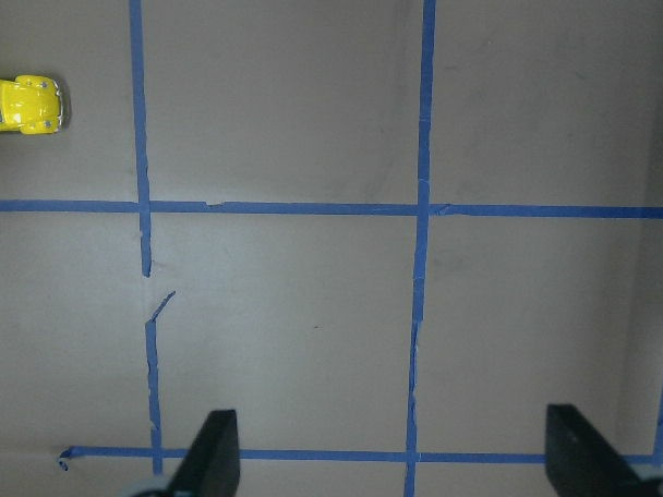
- Lateral offset direction of the yellow beetle car relative to the TCP: left or right?
- Left
- How far must the jaws travel forward to reach the level of the yellow beetle car? Measure in centimeters.
- About 26.7 cm
